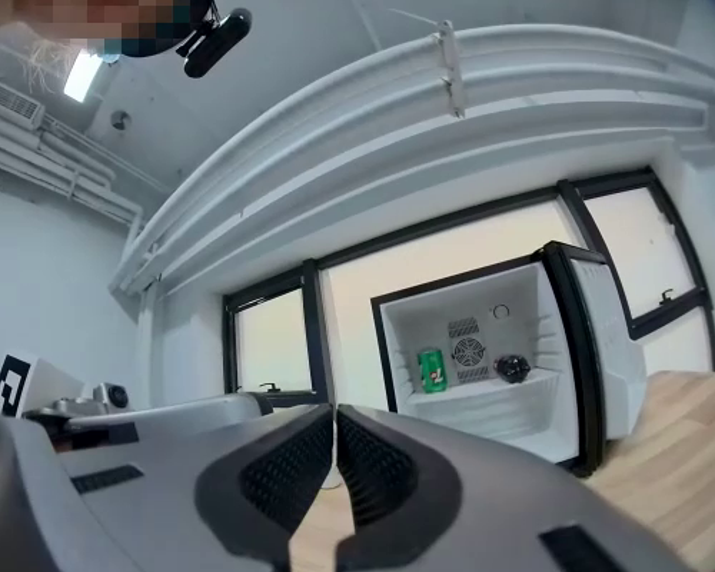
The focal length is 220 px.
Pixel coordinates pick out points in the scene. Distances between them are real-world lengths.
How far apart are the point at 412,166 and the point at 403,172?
58 mm

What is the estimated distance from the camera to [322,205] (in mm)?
1205

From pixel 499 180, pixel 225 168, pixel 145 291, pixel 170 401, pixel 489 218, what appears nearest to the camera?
pixel 225 168

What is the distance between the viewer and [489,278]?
0.432 metres

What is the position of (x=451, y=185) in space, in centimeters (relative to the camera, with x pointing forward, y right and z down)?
(96.9, 45.4, -48.8)

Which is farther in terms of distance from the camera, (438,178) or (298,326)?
(298,326)

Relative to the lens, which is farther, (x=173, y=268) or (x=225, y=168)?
(x=173, y=268)

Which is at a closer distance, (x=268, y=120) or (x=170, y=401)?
(x=268, y=120)

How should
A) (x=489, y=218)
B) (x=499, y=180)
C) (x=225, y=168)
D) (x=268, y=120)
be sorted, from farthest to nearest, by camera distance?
1. (x=489, y=218)
2. (x=499, y=180)
3. (x=225, y=168)
4. (x=268, y=120)

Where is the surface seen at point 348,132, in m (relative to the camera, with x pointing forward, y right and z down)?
(0.842, -0.030, -0.672)

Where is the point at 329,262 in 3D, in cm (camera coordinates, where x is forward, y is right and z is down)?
(141.9, -18.3, -15.8)

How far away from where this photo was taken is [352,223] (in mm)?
1145

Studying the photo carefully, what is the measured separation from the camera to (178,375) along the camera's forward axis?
133.0cm

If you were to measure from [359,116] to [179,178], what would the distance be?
2.388m

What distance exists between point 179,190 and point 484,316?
4.859 feet

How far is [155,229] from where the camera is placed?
3.298 feet

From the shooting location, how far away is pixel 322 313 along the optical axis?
131.3 cm

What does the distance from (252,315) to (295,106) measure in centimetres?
141.8

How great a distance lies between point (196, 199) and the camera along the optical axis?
37.05 inches

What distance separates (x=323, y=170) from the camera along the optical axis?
106.4 cm

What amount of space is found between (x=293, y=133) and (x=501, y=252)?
47.32 inches

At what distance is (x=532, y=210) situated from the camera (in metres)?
1.076

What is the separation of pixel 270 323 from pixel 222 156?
3.657 ft
